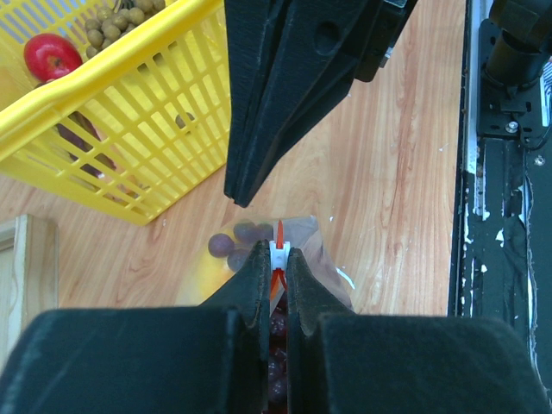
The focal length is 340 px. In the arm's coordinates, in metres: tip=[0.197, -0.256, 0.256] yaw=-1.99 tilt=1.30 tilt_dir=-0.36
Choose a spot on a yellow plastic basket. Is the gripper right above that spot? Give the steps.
Yellow plastic basket: at (156, 85)
Where the gripper would land: (325, 317)
Offset right in the picture ~ -0.130 m
Offset up in the picture ~ 0.178 m
Picture right, in the arm's axes = (cos(yaw), sin(yaw)) = (cos(-1.99), sin(-1.99)) = (-0.407, -0.913)
Picture up, in the arm's axes = (-sin(yaw), cos(yaw)) = (0.913, -0.407)
Move = offset right * picture right + offset up * picture up = -0.130 * (-0.407, -0.913) + 0.178 * (0.913, -0.407) = (0.215, 0.046) m
Target = tip + move = (0.197, -0.256) + (0.215, 0.046) = (0.412, -0.210) m
Distance to move = sqrt(0.215**2 + 0.046**2) = 0.220 m
Lined up (within 0.02 m)? 0.220 >= 0.02, so no
